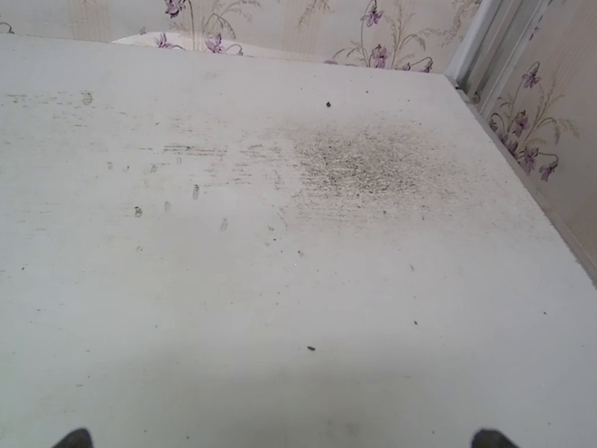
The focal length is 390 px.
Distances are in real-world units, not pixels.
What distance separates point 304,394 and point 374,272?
0.085m

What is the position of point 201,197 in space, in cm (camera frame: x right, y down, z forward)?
(-6.5, -1.7, 25.5)

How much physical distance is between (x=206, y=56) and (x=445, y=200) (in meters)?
0.260

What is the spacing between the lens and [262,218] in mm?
251

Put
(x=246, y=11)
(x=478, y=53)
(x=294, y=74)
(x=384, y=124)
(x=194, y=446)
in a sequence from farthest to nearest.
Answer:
(x=478, y=53) → (x=246, y=11) → (x=294, y=74) → (x=384, y=124) → (x=194, y=446)

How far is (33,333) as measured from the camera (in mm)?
176

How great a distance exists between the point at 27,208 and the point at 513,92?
459 millimetres

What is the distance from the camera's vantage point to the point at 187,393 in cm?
17.3

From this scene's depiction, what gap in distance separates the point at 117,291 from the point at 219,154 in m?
0.126

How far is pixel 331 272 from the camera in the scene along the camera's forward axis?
9.15 inches

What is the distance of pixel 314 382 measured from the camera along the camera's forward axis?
0.187 metres

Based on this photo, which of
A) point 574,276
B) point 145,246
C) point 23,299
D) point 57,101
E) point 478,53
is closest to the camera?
point 23,299

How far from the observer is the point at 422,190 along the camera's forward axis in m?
0.298

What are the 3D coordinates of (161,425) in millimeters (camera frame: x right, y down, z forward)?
(-59, 81, 162)

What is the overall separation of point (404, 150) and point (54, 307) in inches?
10.73

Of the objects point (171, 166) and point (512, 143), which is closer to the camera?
point (171, 166)

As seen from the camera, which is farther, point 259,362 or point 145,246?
point 145,246

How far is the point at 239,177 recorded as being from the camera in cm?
27.4

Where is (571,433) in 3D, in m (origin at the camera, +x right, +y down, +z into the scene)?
(0.132, 0.095, 0.195)

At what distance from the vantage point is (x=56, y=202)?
0.756ft

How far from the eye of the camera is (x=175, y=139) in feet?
0.950

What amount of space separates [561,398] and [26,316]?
27.1 centimetres
